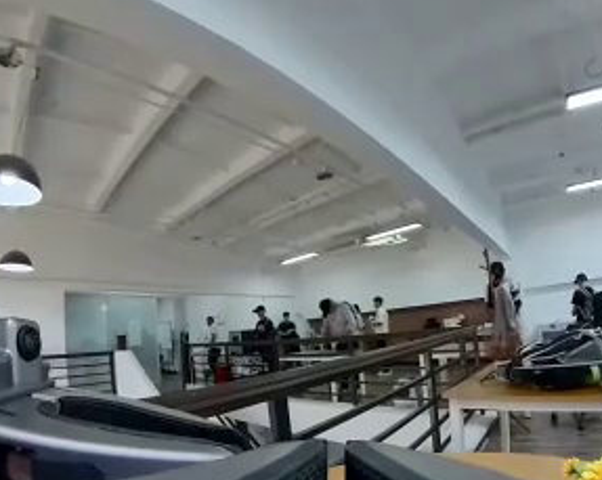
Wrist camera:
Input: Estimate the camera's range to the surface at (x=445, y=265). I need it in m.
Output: 6.151 metres
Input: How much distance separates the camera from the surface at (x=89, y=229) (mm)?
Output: 5918 millimetres
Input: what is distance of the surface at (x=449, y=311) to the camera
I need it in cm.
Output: 592.3 centimetres
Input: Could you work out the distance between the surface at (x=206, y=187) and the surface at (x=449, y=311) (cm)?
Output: 526.7 centimetres
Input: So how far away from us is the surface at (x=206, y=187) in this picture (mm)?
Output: 5558 millimetres
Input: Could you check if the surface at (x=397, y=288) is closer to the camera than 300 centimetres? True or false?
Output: false
